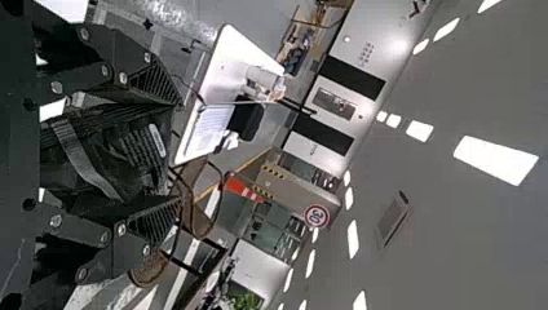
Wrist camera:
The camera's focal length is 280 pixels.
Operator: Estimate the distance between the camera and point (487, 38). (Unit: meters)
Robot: 4.14 meters
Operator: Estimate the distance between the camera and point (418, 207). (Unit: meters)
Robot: 3.58 meters
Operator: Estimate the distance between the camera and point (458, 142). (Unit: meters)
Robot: 3.43 meters
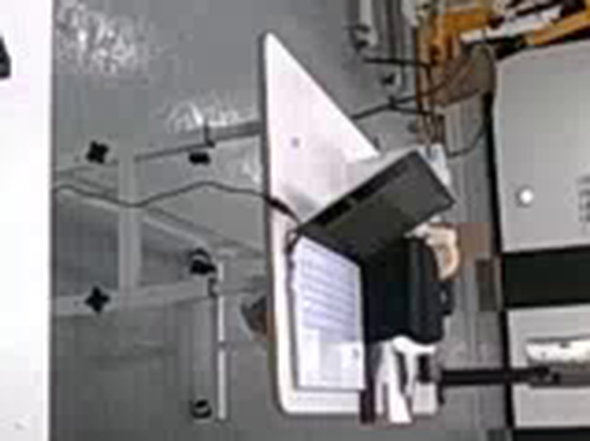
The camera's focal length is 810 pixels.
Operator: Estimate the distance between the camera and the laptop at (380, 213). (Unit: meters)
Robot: 1.36 meters
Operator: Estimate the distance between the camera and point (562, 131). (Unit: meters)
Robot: 8.53 meters
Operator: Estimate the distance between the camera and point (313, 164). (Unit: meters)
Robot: 1.42 meters
